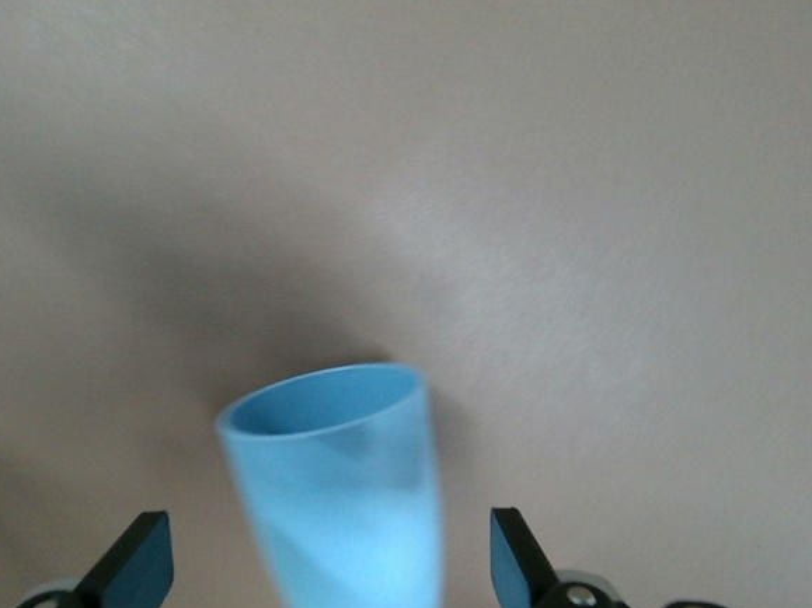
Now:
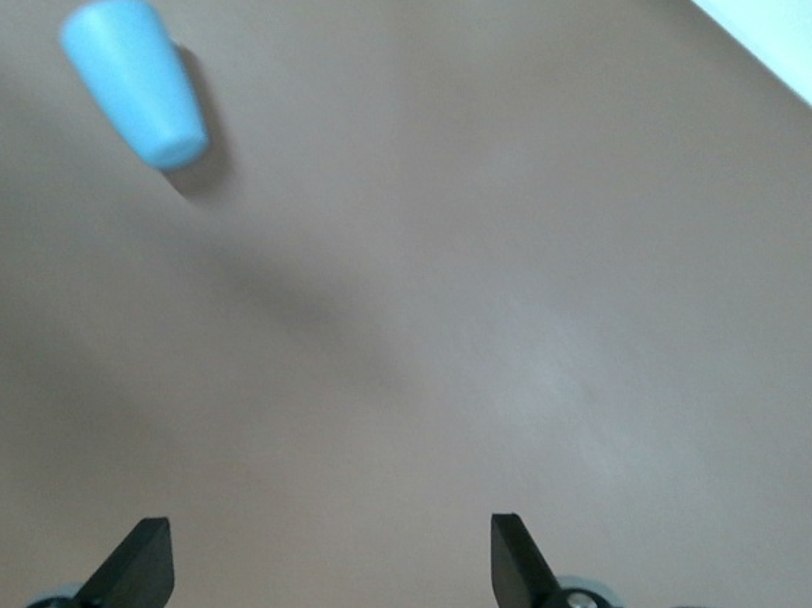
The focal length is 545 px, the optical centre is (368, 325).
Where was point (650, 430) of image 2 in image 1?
[541, 158]
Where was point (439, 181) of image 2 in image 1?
out of view
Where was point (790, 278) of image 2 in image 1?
out of view
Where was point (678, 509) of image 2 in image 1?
[608, 302]
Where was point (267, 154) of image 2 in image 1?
out of view
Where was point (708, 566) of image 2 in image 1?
[672, 401]
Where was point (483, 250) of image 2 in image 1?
out of view
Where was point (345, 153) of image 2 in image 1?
out of view
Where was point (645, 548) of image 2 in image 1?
[557, 384]
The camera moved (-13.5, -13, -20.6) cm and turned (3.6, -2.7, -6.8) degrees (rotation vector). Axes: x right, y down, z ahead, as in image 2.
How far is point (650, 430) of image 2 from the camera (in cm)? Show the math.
Match in image 1: (541, 158)
Lens distortion: small
Corrected for the turn = (541, 158) rotated by (-3.6, 2.7, 6.8) degrees = (583, 215)
Parallax in y = 215 - 430 = -215 px
Pixels from centre = 215 - 325 = -110 px
Depth = (focal length * move down - pixels from centre * move ahead) / parallax = (545 * (-13) - (-110) * (-20.6)) / (-215) = (-7085 - 2266) / (-215) = -9351 / (-215) = 43.5 cm
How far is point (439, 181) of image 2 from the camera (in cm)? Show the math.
Match in image 1: out of view, so can't triangulate
Depth ≈ 43.8 cm
